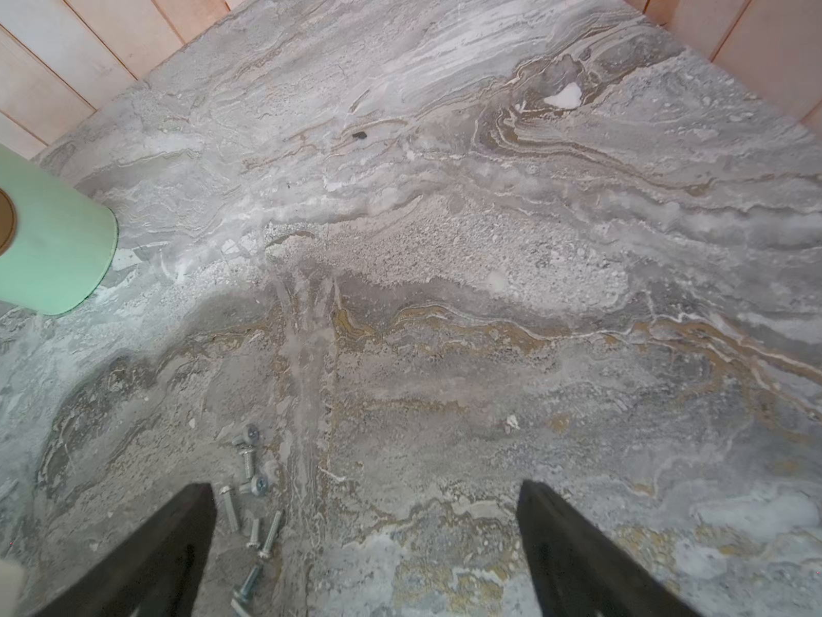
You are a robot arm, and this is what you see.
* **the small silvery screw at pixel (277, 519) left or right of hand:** left
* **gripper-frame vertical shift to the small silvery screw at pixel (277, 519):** down by 10 cm
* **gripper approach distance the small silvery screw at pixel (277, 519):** 6 cm
